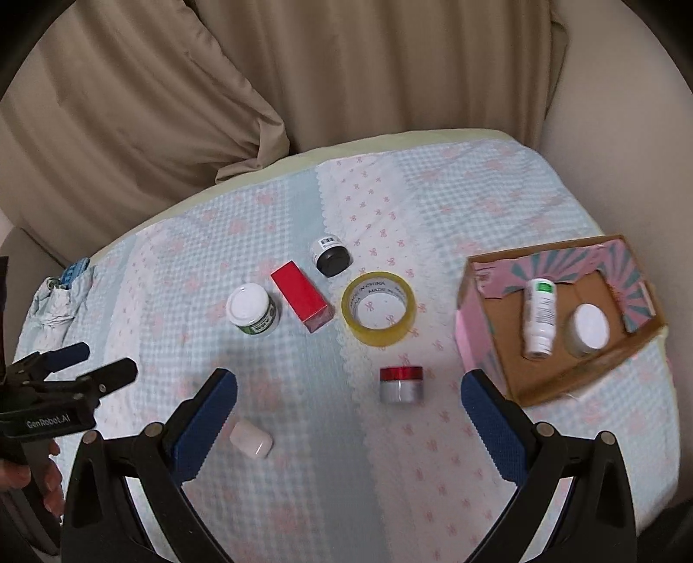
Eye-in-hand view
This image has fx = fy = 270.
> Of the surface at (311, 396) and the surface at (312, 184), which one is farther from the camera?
surface at (312, 184)
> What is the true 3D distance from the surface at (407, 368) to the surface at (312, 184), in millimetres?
435
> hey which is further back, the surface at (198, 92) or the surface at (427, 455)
surface at (198, 92)
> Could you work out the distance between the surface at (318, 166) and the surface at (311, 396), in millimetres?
489
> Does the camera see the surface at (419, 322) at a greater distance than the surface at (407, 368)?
Yep.
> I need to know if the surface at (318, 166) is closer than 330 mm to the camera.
Nope.
